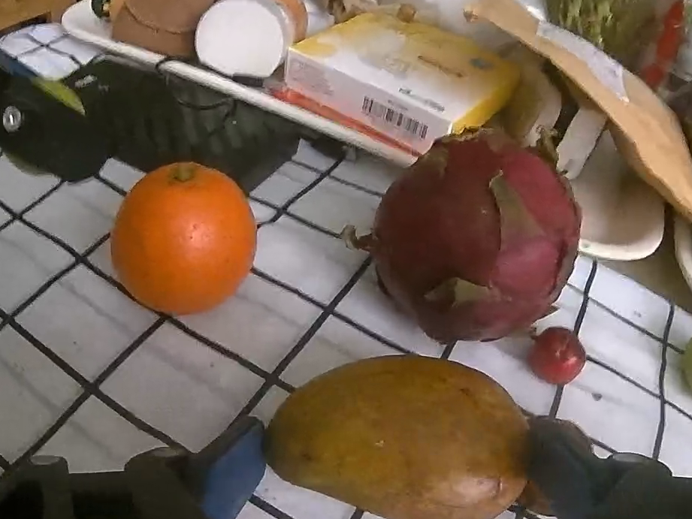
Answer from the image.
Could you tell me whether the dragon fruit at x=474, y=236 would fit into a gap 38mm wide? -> no
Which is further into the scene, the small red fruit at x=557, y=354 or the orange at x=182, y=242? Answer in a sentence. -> As for the small red fruit at x=557, y=354 and the orange at x=182, y=242, the farther away is the small red fruit.
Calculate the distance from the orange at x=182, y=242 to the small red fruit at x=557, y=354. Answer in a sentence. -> The orange at x=182, y=242 and the small red fruit at x=557, y=354 are 138mm apart.
